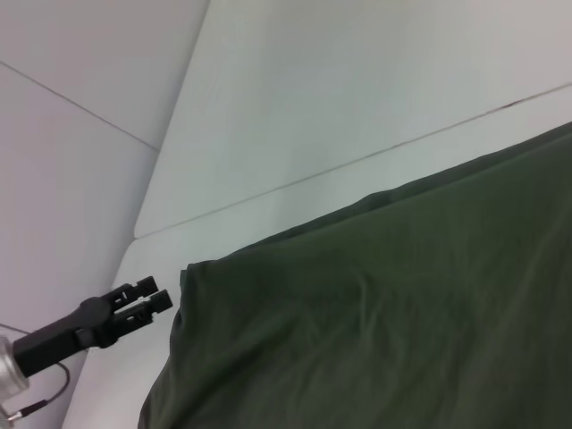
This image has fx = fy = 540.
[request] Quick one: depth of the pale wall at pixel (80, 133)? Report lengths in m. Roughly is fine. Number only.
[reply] 0.97
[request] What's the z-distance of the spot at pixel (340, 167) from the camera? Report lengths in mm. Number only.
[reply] 572
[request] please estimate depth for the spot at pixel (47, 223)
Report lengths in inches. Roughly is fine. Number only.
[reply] 36
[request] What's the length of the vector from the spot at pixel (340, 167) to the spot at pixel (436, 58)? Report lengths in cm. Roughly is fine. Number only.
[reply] 14
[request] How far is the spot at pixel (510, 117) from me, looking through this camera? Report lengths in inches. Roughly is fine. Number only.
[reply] 17
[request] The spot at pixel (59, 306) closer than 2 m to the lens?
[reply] Yes.
